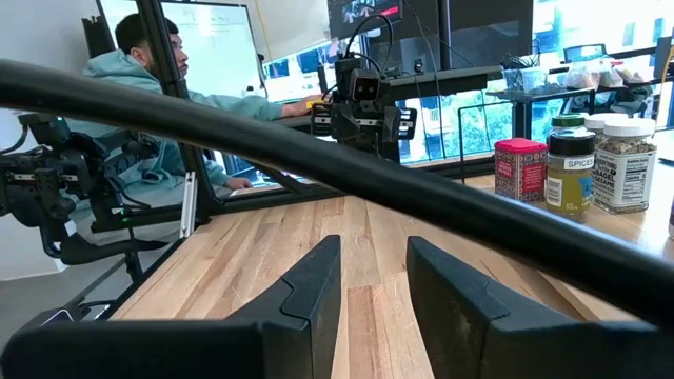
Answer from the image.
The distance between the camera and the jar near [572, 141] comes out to 37.1 cm.
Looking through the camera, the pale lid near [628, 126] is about 38.3 cm away.
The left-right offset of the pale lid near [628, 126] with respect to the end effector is 31.4 cm right.
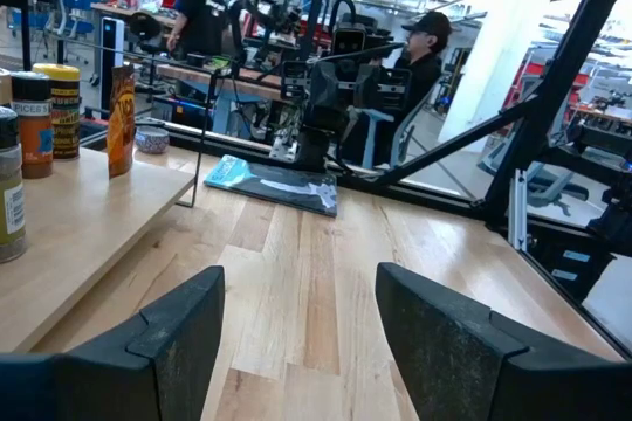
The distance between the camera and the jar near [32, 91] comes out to 37.5 cm.
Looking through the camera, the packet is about 44.7 cm away.
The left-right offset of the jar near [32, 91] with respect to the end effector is 24.1 cm left.
